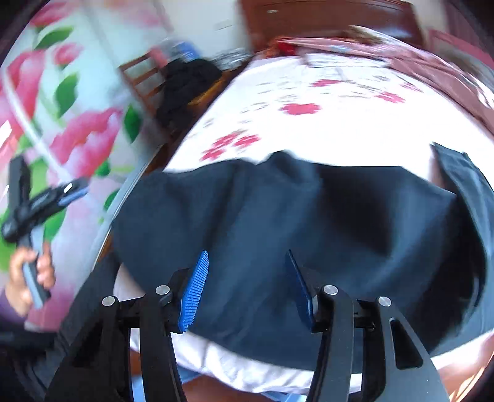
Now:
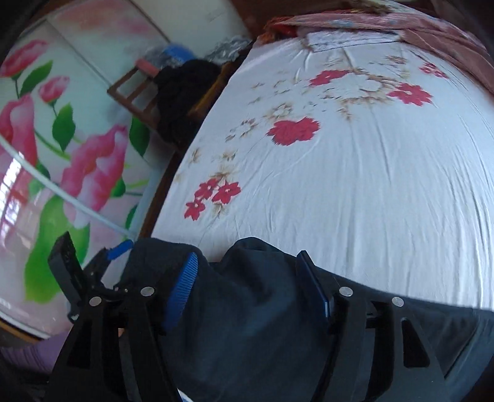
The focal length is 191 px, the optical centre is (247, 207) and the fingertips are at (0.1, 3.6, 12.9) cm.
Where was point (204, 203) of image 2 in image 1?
[223, 149]
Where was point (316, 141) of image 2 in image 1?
[320, 115]
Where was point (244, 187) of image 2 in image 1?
[262, 137]
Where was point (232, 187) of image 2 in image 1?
[251, 138]
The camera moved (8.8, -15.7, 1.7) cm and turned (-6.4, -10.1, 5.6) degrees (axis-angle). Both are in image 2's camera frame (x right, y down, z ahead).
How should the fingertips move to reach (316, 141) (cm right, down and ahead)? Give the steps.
In image 1: (320, 115)
Lens distortion: too large to triangulate
Depth: about 30.6 cm
Right of the camera: about 12.0 cm
Down from the camera: about -11.6 cm
Offset = (right, down, depth) - fingertips = (12.0, -11.6, 30.6) - (0.1, 3.6, 12.9) = (11.9, -15.2, 17.7) cm
Is that point where the fingertips would close? no
